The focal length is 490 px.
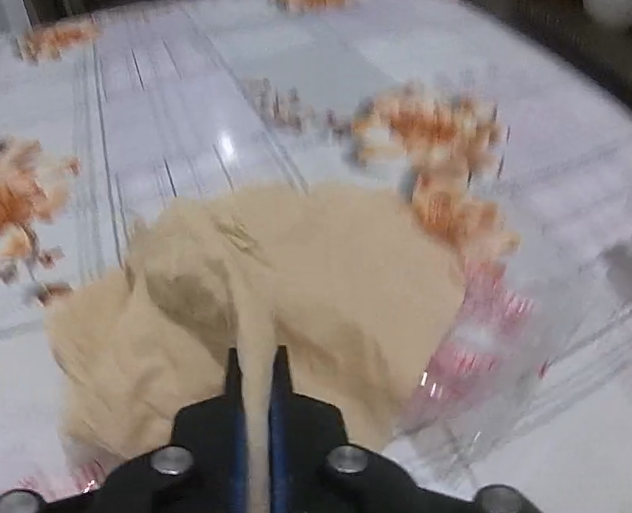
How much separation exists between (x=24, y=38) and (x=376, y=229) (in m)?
0.47

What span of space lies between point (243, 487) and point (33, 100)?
36.8 cm

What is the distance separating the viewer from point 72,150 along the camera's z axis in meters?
0.28

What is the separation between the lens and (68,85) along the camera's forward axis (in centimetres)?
34.2

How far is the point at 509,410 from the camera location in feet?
0.55

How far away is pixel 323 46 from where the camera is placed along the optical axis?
0.37m

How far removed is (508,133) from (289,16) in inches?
9.65

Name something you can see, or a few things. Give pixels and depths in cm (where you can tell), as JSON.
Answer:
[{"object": "clear plastic wrapper", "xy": [478, 350]}, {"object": "tan paper", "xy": [303, 269], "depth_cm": 16.2}, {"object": "tabletop", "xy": [169, 93], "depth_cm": 32.3}]

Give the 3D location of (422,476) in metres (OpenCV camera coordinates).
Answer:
(0.038, 0.074, 0.152)

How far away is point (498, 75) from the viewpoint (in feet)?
1.10

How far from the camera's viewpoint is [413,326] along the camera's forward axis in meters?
0.16

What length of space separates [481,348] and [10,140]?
32.1 cm

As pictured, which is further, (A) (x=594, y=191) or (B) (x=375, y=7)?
(B) (x=375, y=7)

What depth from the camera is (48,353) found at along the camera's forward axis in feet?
0.59

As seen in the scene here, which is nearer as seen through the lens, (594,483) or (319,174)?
(594,483)

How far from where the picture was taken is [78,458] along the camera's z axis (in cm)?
15.2

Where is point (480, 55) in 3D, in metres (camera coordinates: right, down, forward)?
(0.138, -0.160, 0.360)

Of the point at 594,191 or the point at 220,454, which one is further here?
the point at 594,191
